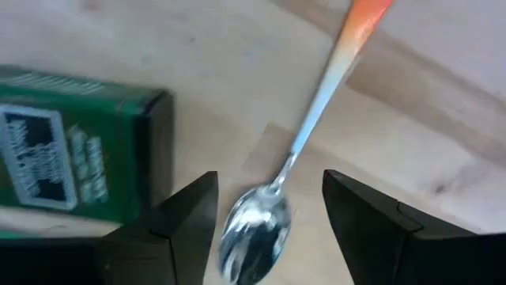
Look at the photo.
the green tin at (x=72, y=161) relative to the jaws, all three axes please
In millimeters, please.
Answer: 80 mm left; 13 mm up; 7 mm back
Does reaching the metal spoon at (x=304, y=134) mean moving the hand left or right?
Answer: Right
Find the depth of the metal spoon at (x=304, y=134). In millimeters, please.
Answer: 120 mm
In the wrist camera image, does the gripper need to move up or down to point straight at the metal spoon at (x=304, y=134)?
Answer: Up
